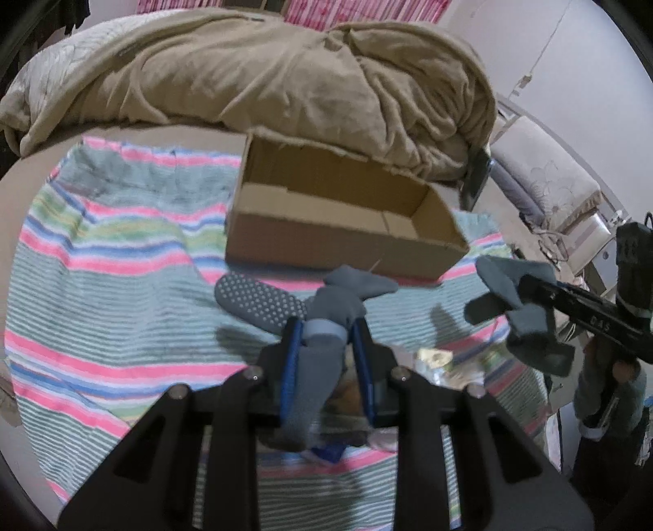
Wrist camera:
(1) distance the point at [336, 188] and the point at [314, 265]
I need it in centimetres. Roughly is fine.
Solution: Somewhere around 12 cm.
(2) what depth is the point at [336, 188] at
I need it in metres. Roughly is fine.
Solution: Its depth is about 0.30 m.
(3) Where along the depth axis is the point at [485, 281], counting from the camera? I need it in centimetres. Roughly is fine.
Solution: Close to 19 cm.
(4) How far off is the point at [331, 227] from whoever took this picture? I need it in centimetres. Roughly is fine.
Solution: I'd estimate 19 cm.
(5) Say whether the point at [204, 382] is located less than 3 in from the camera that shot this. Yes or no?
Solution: No.
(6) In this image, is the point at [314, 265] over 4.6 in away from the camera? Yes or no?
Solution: Yes.
